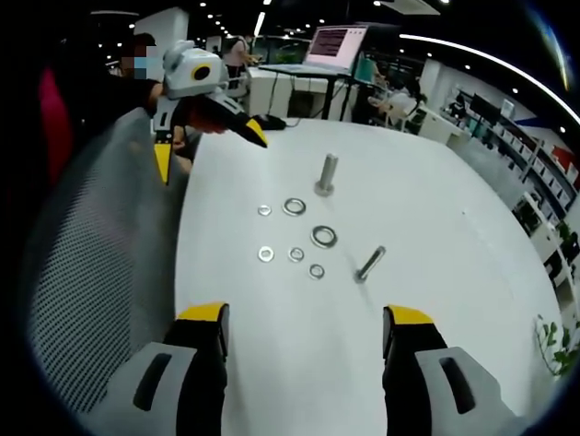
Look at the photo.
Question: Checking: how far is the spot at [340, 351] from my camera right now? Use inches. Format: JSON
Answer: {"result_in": 6.1}

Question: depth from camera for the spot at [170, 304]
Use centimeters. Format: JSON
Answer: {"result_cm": 17.7}

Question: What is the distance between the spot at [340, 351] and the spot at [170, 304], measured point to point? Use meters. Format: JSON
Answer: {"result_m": 0.189}

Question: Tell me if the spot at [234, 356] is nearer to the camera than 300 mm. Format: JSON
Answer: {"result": true}

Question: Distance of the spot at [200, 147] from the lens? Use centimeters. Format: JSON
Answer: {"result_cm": 40.0}

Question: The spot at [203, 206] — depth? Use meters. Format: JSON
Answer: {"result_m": 0.270}

